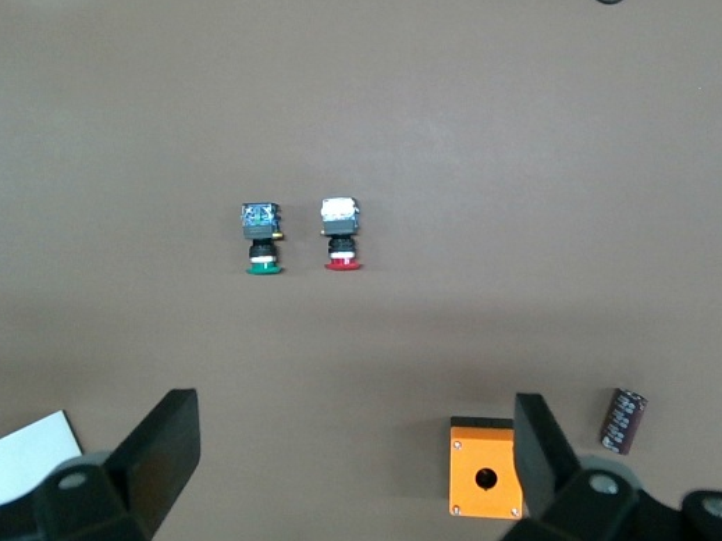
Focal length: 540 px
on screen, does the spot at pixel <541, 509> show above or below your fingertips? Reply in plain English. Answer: In the image, the spot at pixel <541, 509> is below the fingertips.
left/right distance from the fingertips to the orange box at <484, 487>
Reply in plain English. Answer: Should be 10.2 cm to the right.
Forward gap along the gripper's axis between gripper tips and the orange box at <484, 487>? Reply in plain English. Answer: The orange box at <484, 487>: 34.5 cm.
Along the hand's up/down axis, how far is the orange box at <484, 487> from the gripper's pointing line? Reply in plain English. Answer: Estimate: 26.0 cm down.
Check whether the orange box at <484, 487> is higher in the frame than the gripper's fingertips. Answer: No.
